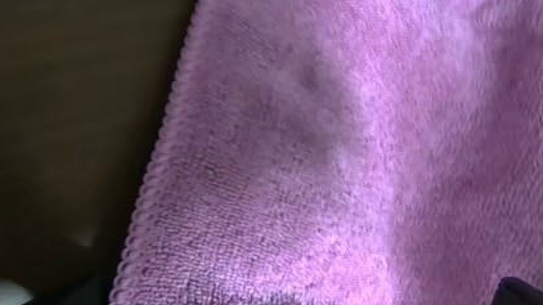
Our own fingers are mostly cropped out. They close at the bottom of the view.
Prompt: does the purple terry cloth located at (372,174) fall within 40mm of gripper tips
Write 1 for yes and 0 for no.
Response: 0

